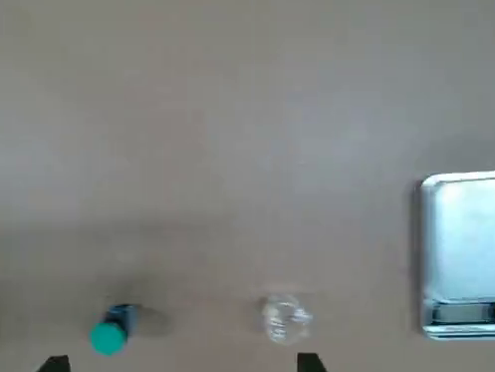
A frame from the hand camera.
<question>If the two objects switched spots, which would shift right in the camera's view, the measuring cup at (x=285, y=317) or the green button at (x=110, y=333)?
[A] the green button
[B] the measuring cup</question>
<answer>[A]</answer>
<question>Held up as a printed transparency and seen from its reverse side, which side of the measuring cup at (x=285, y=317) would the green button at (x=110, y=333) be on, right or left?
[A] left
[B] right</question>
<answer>[B]</answer>
